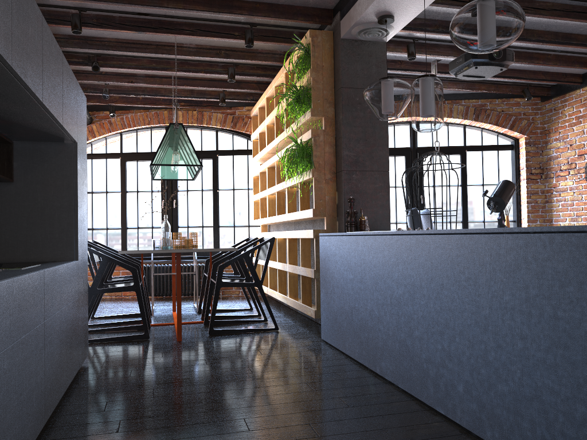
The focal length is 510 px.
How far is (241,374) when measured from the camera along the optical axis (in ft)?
9.97

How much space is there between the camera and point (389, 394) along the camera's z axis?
8.58ft

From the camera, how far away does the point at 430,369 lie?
2.37m

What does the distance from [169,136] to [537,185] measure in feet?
16.4

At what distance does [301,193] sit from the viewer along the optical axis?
14.9 feet

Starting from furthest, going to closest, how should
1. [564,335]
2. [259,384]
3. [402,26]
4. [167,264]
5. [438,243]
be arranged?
[167,264] > [402,26] > [259,384] > [438,243] > [564,335]

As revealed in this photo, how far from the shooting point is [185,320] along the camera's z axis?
16.6 feet

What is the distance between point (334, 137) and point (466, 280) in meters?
2.36

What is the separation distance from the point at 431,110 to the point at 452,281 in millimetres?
1274

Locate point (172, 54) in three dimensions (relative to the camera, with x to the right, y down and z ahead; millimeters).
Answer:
(-1173, -1646, 4943)

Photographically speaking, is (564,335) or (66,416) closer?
(564,335)

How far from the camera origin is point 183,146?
4522 mm

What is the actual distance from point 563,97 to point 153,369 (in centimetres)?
603

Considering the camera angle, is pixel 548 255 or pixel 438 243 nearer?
pixel 548 255

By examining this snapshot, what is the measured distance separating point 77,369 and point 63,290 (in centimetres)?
67

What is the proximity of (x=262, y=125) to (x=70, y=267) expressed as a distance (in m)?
3.69

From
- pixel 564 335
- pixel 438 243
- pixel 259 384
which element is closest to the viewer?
pixel 564 335

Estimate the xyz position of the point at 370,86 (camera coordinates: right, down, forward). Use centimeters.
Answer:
(54, -98, 362)

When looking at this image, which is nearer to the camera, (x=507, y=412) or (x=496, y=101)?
(x=507, y=412)

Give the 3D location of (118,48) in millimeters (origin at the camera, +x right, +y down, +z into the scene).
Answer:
(-1660, -1658, 4818)

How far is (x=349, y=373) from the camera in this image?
303cm

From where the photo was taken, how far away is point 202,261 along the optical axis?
274 inches

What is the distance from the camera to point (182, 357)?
3517 millimetres
